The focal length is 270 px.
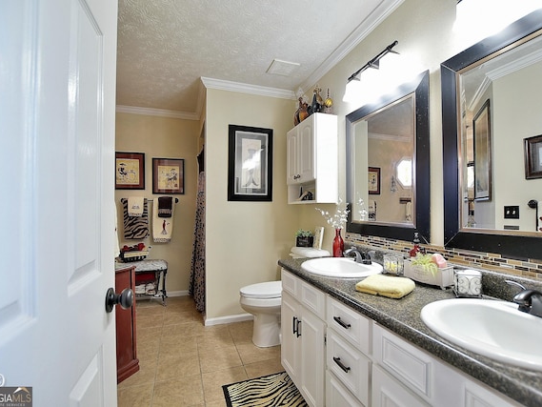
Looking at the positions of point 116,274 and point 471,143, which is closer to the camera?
point 471,143

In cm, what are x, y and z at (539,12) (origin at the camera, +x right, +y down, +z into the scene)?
(100, -71, 98)

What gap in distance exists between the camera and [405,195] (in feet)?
5.36

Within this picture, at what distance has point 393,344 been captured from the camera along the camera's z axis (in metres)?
0.89

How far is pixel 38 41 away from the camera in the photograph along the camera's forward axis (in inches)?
17.7

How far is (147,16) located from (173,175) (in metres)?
2.26

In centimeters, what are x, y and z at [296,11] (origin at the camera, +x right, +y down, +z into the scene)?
(18, -130, 182)

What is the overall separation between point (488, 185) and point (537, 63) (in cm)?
49

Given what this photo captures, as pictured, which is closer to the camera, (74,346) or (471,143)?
(74,346)

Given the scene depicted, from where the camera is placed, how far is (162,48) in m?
2.27

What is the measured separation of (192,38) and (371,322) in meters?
2.31

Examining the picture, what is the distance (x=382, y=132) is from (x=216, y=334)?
7.72ft

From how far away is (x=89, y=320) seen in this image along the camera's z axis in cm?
66

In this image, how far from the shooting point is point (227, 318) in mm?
2907

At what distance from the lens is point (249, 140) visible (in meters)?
3.00

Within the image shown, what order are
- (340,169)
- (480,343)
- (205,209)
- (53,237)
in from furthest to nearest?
(205,209), (340,169), (480,343), (53,237)

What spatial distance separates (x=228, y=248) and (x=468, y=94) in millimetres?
2395

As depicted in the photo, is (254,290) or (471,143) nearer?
(471,143)

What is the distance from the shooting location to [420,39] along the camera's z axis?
1.52 metres

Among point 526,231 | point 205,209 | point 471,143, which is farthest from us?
point 205,209

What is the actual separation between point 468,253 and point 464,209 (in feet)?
0.68

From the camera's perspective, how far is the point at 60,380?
20.0 inches

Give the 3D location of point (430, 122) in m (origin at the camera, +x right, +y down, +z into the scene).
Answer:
(0.88, -0.45, 1.47)
